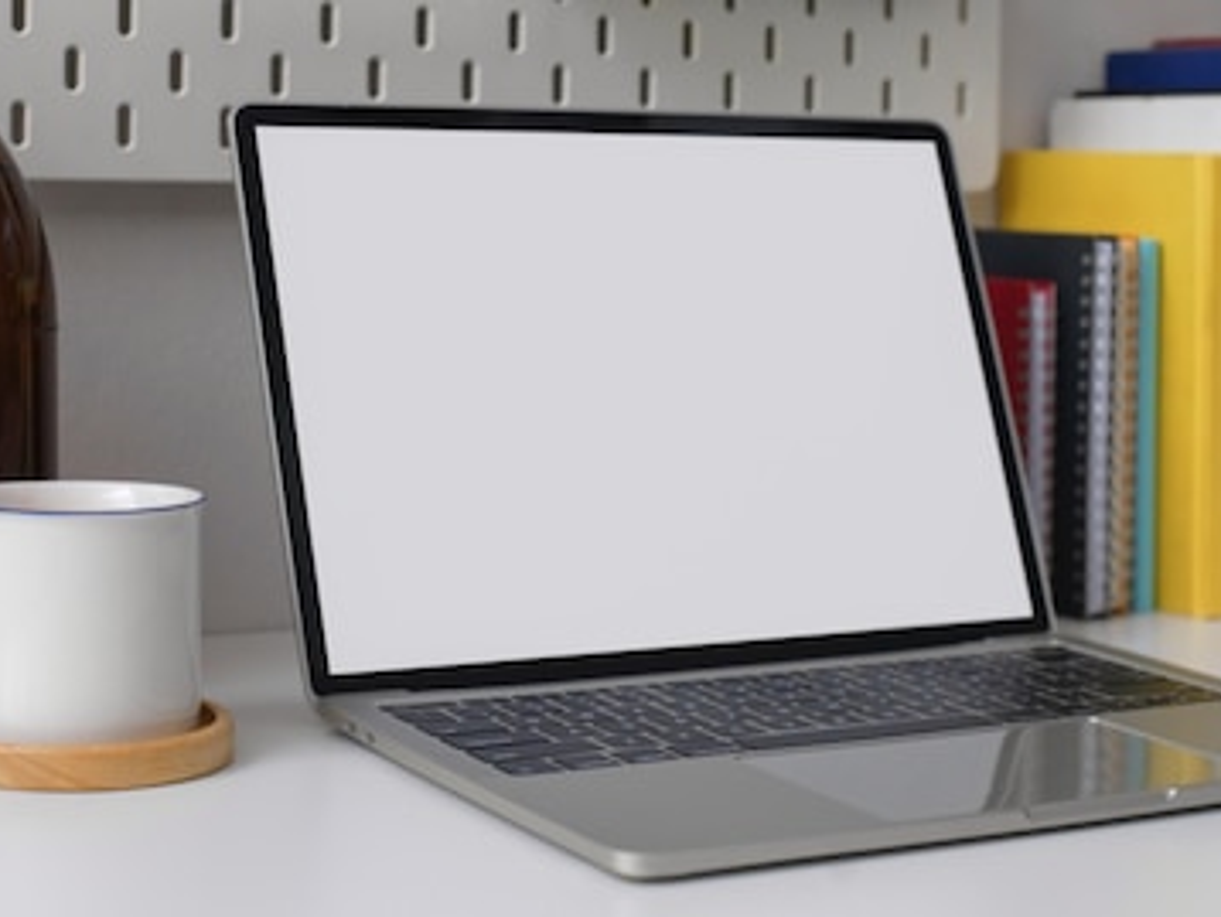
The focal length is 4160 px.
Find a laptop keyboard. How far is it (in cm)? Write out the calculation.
Location: (789, 710)
Opposite edges: (387, 710), (1219, 697)
Apparent size = √((1219 - 387)² + (710 - 697)²) = 832 px
Physical size ≈ 29.6 cm
Distance from the camera = focal length · physical size / apparent size = 4160 · 29.6 / 832 = 148.0 cm
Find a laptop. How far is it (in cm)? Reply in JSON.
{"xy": [694, 495], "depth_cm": 158.8}
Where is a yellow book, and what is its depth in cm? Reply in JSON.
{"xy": [1181, 339], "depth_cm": 174.8}
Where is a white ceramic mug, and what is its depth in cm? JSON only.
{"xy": [59, 608], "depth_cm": 138.5}
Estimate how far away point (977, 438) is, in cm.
165.7
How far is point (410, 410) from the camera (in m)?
1.538
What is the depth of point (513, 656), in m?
1.525
